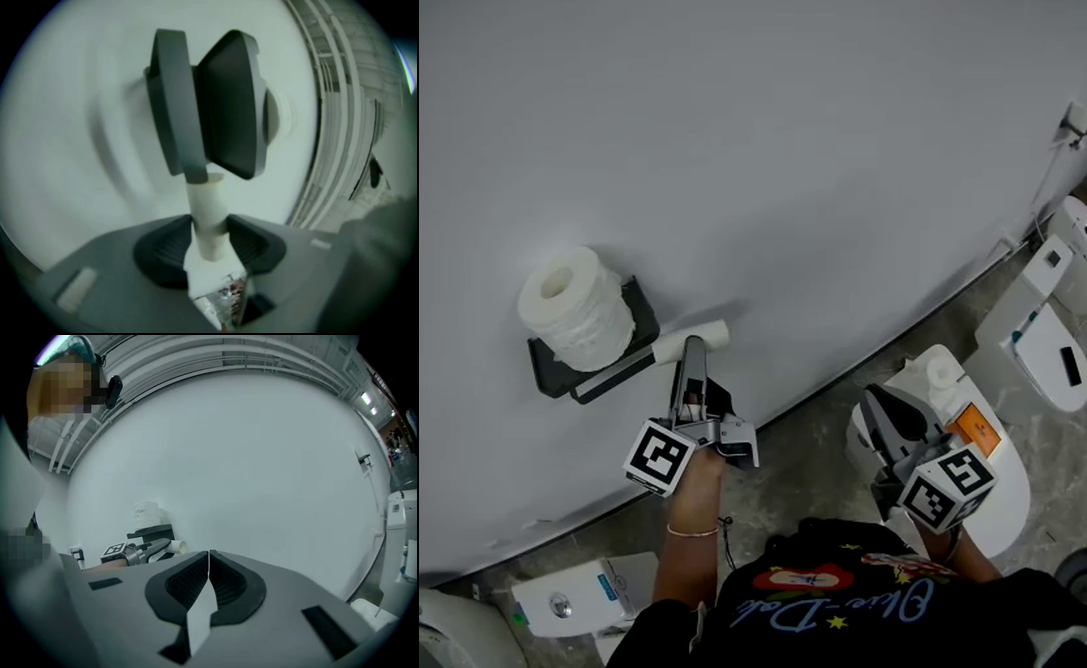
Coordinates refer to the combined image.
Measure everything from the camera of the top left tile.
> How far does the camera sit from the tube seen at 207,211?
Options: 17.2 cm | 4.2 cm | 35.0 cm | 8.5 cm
8.5 cm
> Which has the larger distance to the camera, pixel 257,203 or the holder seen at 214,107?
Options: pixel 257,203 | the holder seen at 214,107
pixel 257,203
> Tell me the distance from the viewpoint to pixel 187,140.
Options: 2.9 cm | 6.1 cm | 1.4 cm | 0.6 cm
6.1 cm
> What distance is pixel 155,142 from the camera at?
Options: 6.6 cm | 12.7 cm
12.7 cm
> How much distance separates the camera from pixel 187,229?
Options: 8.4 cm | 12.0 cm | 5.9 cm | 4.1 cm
8.4 cm
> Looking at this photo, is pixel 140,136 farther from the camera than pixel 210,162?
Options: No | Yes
No
